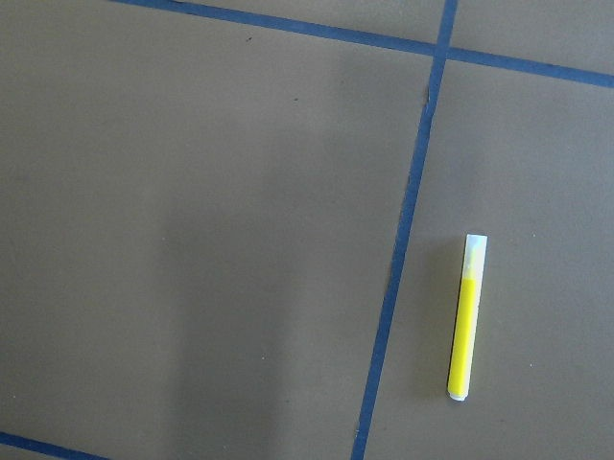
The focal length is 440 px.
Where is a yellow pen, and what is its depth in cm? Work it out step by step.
Location: (459, 378)
Edge pixels: (456, 400), (477, 235)
Apparent size = sqrt((477 - 456)^2 + (400 - 235)^2) = 166 px
Real size: about 13.2 cm
Depth = focal length * real size / apparent size = 440 * 13.2 / 166 = 35.0 cm
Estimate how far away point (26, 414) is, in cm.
38.4
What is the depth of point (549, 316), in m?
0.36
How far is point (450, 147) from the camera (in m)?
0.36
